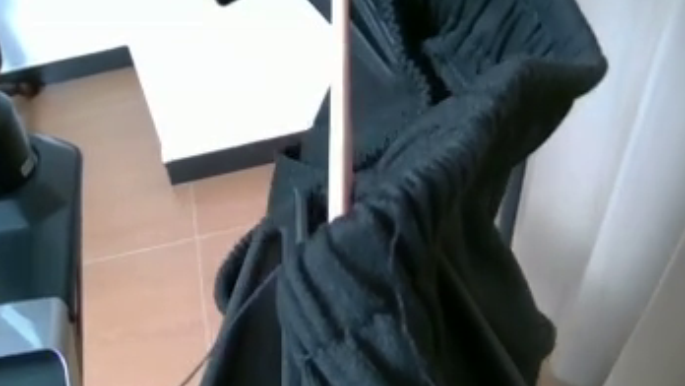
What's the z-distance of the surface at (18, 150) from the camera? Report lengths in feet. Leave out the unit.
1.7
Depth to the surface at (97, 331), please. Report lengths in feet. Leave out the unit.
4.9
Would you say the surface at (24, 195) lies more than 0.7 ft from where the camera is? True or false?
True.
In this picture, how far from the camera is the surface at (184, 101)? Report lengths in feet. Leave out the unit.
5.8
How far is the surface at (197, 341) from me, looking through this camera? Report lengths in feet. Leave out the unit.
4.8
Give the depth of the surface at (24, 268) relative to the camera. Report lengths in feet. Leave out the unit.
1.5
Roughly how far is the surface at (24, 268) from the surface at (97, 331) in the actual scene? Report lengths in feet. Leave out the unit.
3.7
